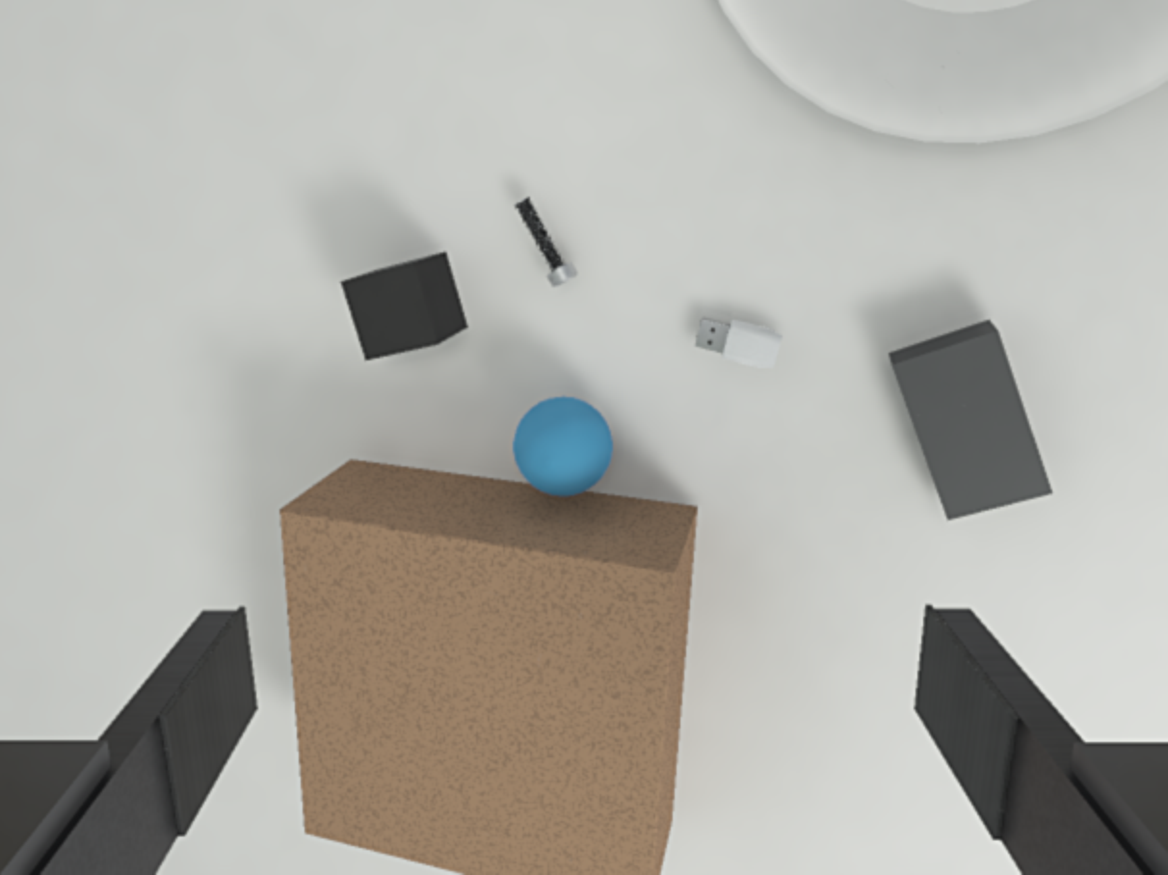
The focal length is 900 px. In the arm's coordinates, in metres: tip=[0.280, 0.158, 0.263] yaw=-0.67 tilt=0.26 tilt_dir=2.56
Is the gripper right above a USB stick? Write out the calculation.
USB stick: pixel (739, 342)
Going straight down, the gripper lands at: (742, 307)
Gap right in the picture ≈ 0.001 m
Gap up in the picture ≈ -0.012 m
Picture right, in the arm's axes = (cos(yaw), sin(yaw)) = (cos(-0.67), sin(-0.67)) = (0.784, -0.621)
Picture up, in the arm's axes = (-sin(yaw), cos(yaw)) = (0.621, 0.784)
Move = gap right · picture right + gap up · picture up = 0.001 · (0.784, -0.621) + (-0.012) · (0.621, 0.784) = (-0.007, -0.010) m
Target = tip + move = (0.280, 0.158) + (-0.007, -0.010) = (0.273, 0.148) m
Distance to move = √((-0.007)² + (-0.010)²) = 0.012 m
Lined up (within 0.02 m)? 0.012 < 0.02, so yes
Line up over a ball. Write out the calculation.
Ball: pixel (563, 446)
Going straight down, the gripper lands at: (742, 307)
Gap right in the picture ≈ -0.065 m
Gap up in the picture ≈ -0.052 m
Picture right, in the arm's axes = (cos(yaw), sin(yaw)) = (cos(-0.67), sin(-0.67)) = (0.784, -0.621)
Picture up, in the arm's axes = (-sin(yaw), cos(yaw)) = (0.621, 0.784)
Move = gap right · picture right + gap up · picture up = -0.065 · (0.784, -0.621) + (-0.052) · (0.621, 0.784) = (-0.083, 0.000) m
Target = tip + move = (0.280, 0.158) + (-0.083, 0.000) = (0.197, 0.158) m
Distance to move = √((-0.083)² + 0.000²) = 0.083 m
Lined up to begin with (within 0.02 m)? 0.083 ≥ 0.02, so no
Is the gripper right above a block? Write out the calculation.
Block: pixel (970, 421)
Going straight down, the gripper lands at: (742, 307)
Gap right in the picture ≈ 0.088 m
Gap up in the picture ≈ -0.036 m
Picture right, in the arm's axes = (cos(yaw), sin(yaw)) = (cos(-0.67), sin(-0.67)) = (0.784, -0.621)
Picture up, in the arm's axes = (-sin(yaw), cos(yaw)) = (0.621, 0.784)
Move = gap right · picture right + gap up · picture up = 0.088 · (0.784, -0.621) + (-0.036) · (0.621, 0.784) = (0.047, -0.083) m
Target = tip + move = (0.280, 0.158) + (0.047, -0.083) = (0.327, 0.075) m
Distance to move = √(0.047² + (-0.083)²) = 0.095 m
Lined up (within 0.02 m)? 0.095 ≥ 0.02, so no
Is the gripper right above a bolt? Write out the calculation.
Bolt: pixel (546, 243)
Going straight down, the gripper lands at: (742, 307)
Gap right in the picture ≈ -0.080 m
Gap up in the picture ≈ 0.026 m
Picture right, in the arm's axes = (cos(yaw), sin(yaw)) = (cos(-0.67), sin(-0.67)) = (0.784, -0.621)
Picture up, in the arm's axes = (-sin(yaw), cos(yaw)) = (0.621, 0.784)
Move = gap right · picture right + gap up · picture up = -0.080 · (0.784, -0.621) + 0.026 · (0.621, 0.784) = (-0.047, 0.070) m
Target = tip + move = (0.280, 0.158) + (-0.047, 0.070) = (0.233, 0.228) m
Distance to move = √((-0.047)² + 0.070²) = 0.084 m
Lined up (within 0.02 m)? 0.084 ≥ 0.02, so no
